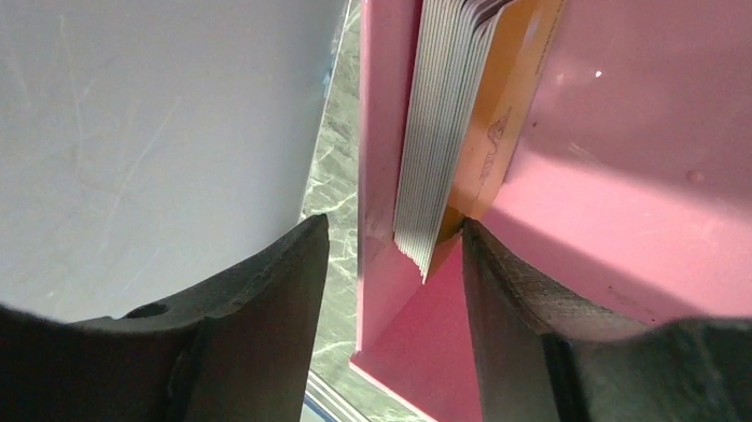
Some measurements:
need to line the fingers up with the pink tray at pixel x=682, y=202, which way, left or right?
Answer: right
